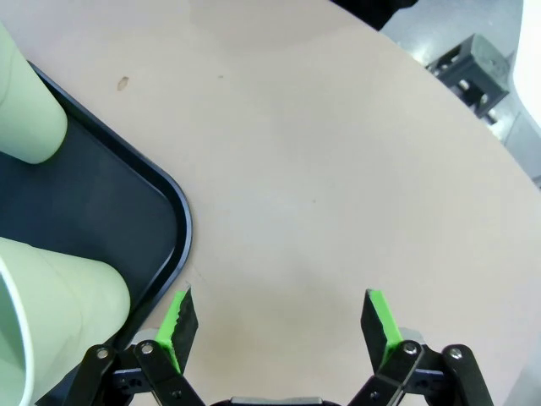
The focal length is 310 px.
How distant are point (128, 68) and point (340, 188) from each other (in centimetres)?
24.0

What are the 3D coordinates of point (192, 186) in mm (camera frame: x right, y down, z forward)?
(-66, -22, 253)

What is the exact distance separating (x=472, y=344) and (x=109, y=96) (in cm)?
45.8

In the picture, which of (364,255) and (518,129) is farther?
(518,129)

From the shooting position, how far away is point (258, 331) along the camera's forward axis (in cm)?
24.2

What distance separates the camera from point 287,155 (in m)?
0.27

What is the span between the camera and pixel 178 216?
0.24 m

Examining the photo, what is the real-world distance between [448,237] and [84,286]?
12.44 inches

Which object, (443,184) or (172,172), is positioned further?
(443,184)

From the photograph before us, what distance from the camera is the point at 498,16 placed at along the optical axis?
4.759ft

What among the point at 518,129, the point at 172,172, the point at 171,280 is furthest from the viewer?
the point at 518,129

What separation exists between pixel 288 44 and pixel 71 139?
0.780ft

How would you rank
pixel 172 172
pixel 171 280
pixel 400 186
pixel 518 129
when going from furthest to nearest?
pixel 518 129, pixel 400 186, pixel 172 172, pixel 171 280

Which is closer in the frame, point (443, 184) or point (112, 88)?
point (112, 88)

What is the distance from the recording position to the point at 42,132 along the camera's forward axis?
0.20m

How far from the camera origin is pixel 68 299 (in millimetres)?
124

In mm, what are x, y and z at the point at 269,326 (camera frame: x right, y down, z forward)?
(-1, 95, 244)

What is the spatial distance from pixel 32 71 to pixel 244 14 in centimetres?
22.5

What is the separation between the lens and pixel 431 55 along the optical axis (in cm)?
123.6

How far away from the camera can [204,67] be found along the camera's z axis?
27.1cm

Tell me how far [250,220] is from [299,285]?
2.69 inches

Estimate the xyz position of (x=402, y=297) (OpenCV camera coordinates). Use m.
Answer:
(0.123, 0.079, 0.262)

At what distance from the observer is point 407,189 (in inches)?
10.95
